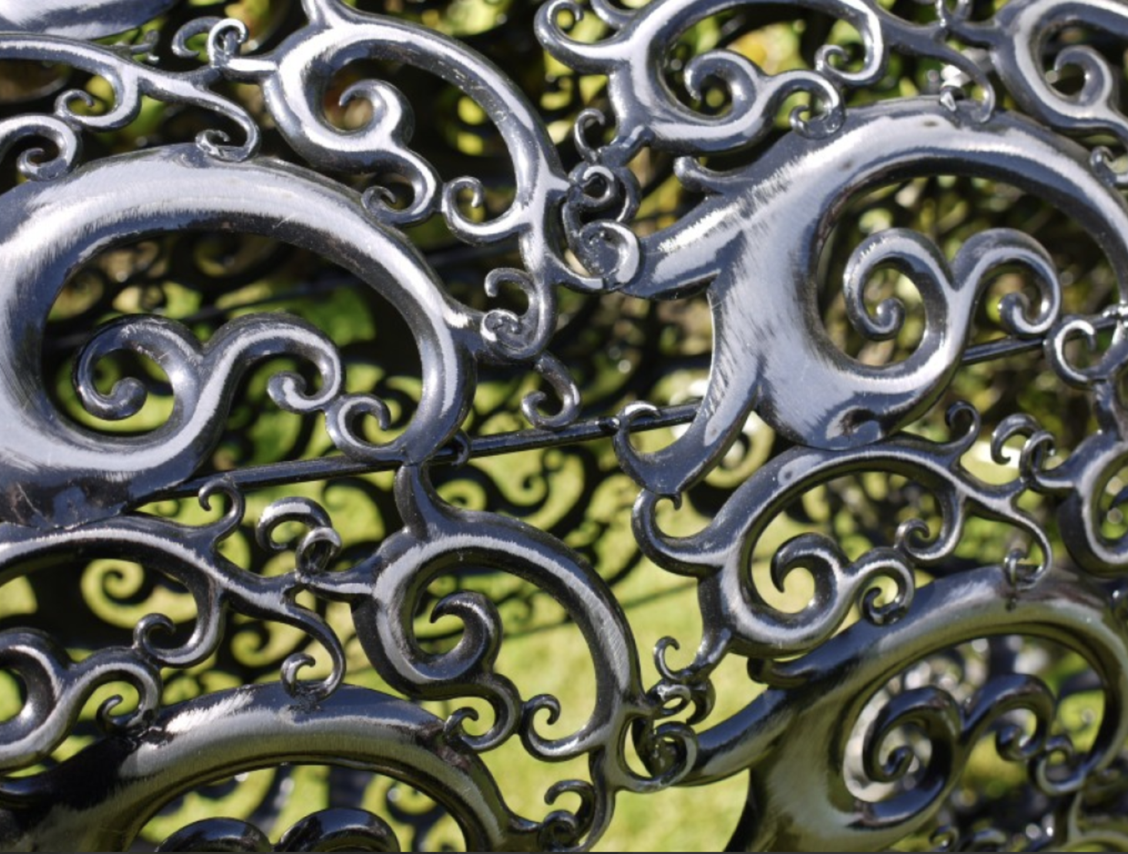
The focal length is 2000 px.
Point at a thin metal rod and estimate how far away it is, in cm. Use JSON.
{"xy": [519, 439], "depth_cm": 119.1}
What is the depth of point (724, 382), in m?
1.202
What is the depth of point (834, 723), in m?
1.270
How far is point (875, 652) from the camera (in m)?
1.259
